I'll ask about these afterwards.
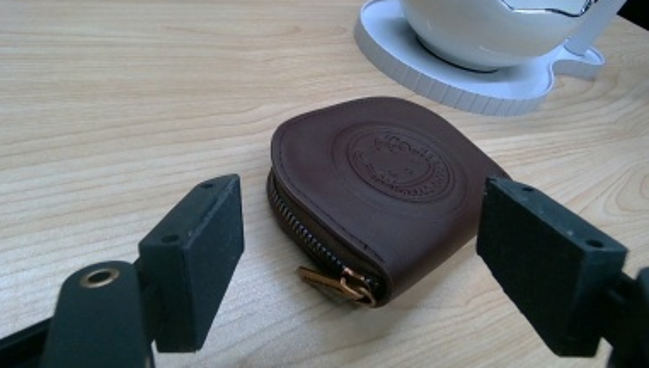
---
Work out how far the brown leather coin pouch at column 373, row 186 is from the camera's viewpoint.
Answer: 5.8 inches from the camera.
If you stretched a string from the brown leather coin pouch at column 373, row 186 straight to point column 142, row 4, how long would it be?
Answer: Around 9.2 inches.
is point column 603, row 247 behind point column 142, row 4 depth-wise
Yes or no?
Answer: No.
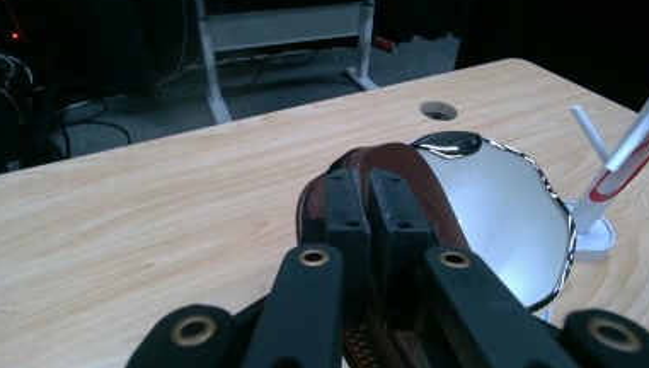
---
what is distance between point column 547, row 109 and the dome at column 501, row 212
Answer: My estimate is 12.7 inches.
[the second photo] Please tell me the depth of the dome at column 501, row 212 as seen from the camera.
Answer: 10.3 inches, roughly.
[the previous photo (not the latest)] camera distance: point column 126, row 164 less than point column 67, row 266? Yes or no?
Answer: No.
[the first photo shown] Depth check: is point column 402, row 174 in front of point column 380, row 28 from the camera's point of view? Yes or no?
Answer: Yes.
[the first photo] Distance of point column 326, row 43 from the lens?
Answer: Close to 11.2 inches.
